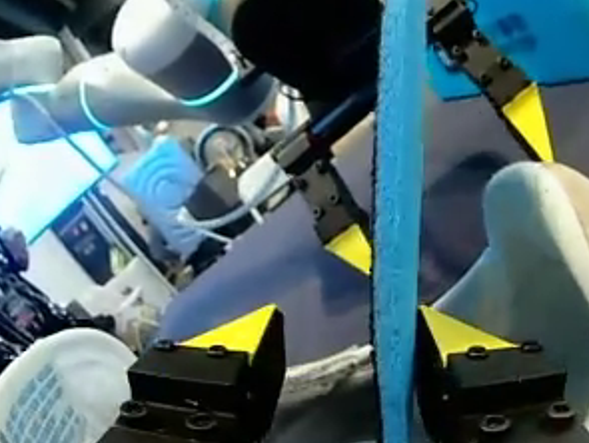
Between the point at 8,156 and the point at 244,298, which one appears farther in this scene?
the point at 8,156

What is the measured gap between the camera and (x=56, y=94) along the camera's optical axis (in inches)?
19.68

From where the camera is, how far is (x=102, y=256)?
4693 millimetres

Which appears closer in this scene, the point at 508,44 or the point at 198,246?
the point at 508,44

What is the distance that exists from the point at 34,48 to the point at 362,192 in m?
0.54

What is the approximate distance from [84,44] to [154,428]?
24.806 feet

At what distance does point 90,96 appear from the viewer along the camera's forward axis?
17.96 inches

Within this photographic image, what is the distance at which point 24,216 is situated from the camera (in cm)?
154.6

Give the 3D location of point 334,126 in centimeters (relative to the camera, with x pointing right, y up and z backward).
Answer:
(2.1, 5.1, -22.4)

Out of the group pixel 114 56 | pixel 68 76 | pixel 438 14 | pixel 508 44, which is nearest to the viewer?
pixel 438 14

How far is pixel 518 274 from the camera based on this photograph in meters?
0.11

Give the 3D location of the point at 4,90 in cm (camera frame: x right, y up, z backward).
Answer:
(-42.5, 16.4, -48.0)

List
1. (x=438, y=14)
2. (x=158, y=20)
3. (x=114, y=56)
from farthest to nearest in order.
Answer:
(x=114, y=56)
(x=158, y=20)
(x=438, y=14)

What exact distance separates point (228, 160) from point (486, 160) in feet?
9.55

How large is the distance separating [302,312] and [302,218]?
0.933 ft

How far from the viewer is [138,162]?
120.89 inches

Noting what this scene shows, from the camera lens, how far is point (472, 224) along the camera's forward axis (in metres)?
0.32

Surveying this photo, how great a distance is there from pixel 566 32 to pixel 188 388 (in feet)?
1.37

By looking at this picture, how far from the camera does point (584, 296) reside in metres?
0.08

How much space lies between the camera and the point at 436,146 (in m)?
0.51

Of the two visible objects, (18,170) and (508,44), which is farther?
(18,170)

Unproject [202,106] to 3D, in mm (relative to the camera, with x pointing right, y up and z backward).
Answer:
(-90, 107, -385)

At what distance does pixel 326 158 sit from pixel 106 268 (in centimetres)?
506.2
